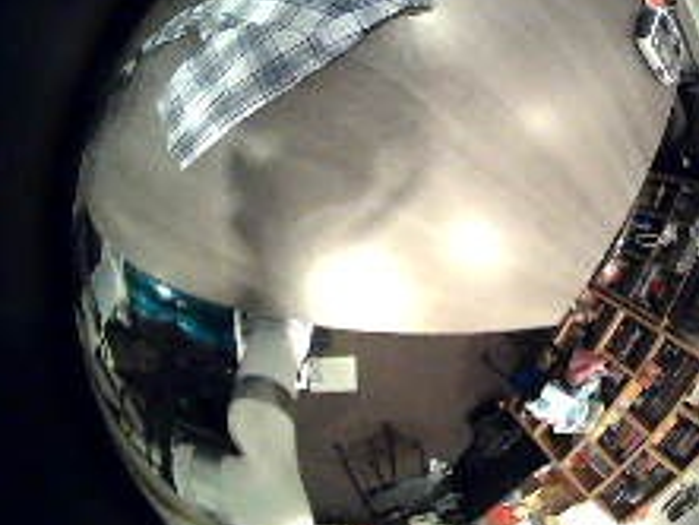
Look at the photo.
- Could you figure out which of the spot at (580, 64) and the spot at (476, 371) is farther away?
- The spot at (476, 371) is more distant.
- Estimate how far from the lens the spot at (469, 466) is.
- Maybe 1.84 metres.
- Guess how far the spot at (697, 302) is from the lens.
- It's roughly 0.34 metres from the lens.
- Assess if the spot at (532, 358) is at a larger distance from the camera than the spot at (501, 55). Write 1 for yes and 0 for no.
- 1
